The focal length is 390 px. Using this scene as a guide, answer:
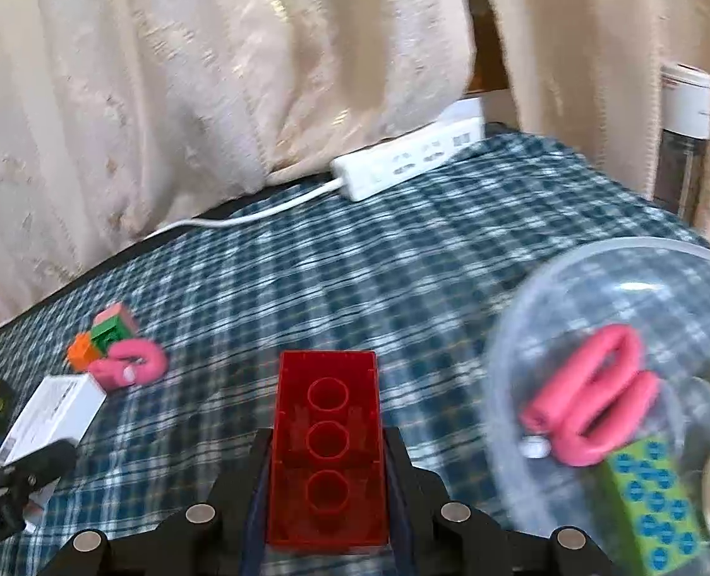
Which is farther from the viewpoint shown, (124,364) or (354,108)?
(354,108)

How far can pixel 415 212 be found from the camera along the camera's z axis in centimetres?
35.1

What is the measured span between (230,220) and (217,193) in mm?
64

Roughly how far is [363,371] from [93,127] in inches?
18.51

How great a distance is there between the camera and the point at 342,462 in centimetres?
10.0

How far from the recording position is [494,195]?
34.5 centimetres

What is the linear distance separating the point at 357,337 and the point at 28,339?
0.47 meters

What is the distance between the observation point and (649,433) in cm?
14.0

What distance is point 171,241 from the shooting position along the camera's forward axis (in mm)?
463

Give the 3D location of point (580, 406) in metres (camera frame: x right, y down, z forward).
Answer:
(0.103, 0.050, 0.148)

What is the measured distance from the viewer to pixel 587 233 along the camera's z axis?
268mm

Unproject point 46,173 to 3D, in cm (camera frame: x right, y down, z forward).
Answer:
(-40.7, -17.3, 38.6)

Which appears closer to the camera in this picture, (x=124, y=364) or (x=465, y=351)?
(x=465, y=351)

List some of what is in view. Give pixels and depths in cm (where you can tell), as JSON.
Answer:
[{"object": "red brick", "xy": [328, 450], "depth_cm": 10.6}, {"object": "clear plastic bowl", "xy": [570, 286]}]

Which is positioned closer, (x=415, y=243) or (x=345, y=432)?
(x=345, y=432)

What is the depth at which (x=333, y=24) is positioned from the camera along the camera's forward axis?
387mm

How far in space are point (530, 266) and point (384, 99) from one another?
20.9 cm

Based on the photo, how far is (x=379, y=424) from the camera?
109 mm
